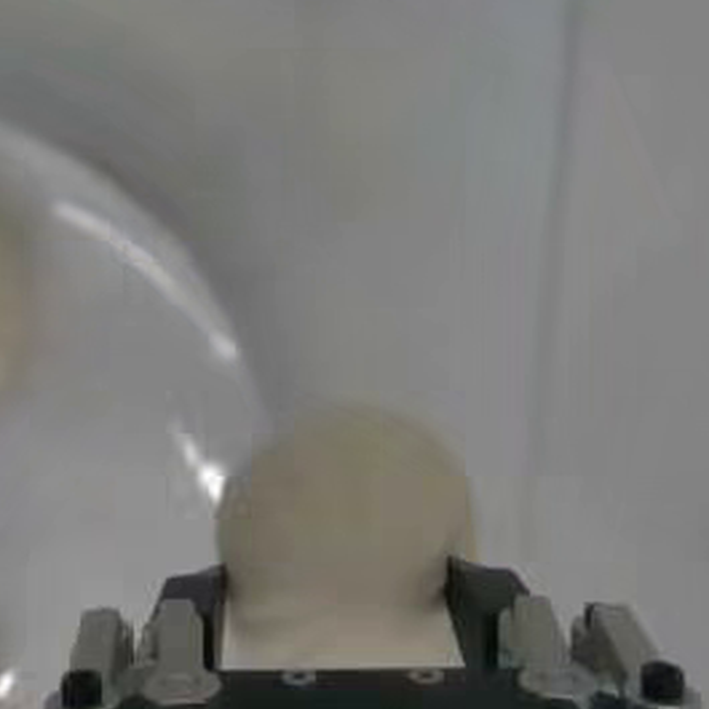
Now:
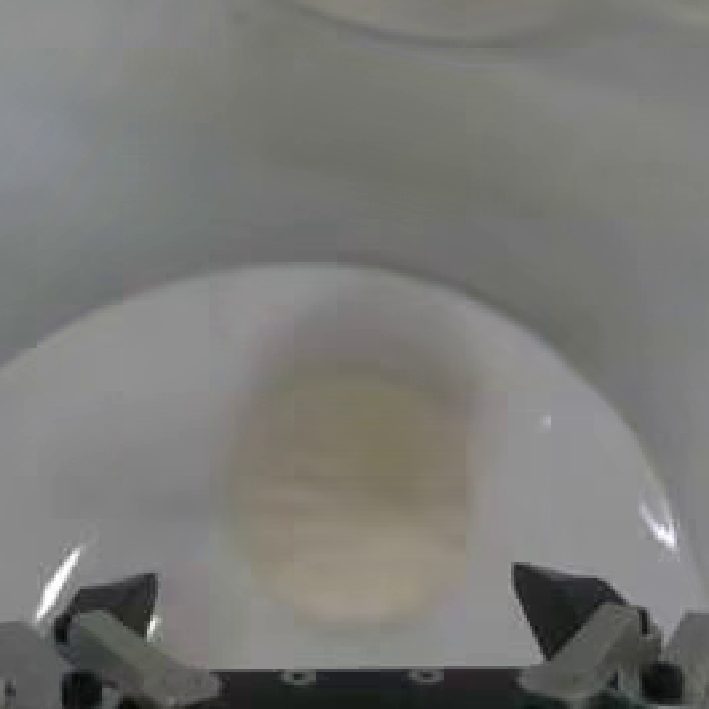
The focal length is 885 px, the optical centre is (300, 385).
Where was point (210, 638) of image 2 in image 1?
out of view
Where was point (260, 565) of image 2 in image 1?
out of view
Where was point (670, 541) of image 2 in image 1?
[234, 371]
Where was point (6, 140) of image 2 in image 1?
out of view
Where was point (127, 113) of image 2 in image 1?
out of view
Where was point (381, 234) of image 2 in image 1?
out of view
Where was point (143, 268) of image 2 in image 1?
out of view
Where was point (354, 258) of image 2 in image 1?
out of view
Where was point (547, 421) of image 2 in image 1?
[109, 257]
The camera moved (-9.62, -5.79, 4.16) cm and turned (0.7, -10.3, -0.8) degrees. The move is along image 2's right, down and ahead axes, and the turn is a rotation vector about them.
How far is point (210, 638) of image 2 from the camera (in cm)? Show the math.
In image 1: out of view, so can't triangulate
Depth ≈ 28.4 cm
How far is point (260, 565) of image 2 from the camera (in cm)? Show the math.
In image 1: out of view, so can't triangulate
Depth ≈ 29.0 cm
